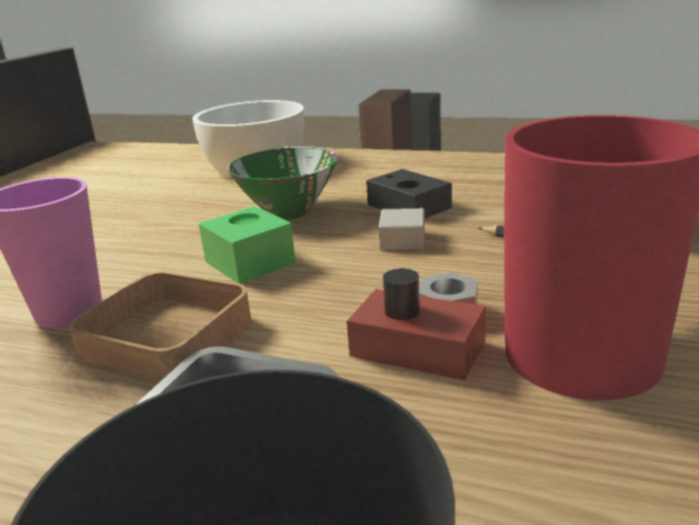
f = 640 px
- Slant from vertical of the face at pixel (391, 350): 0°
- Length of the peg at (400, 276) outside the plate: 25 millimeters
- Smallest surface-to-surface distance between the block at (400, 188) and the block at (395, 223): 23 millimeters
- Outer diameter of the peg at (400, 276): 22 millimeters
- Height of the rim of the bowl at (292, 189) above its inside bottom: 51 millimeters
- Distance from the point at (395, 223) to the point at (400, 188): 79 millimeters
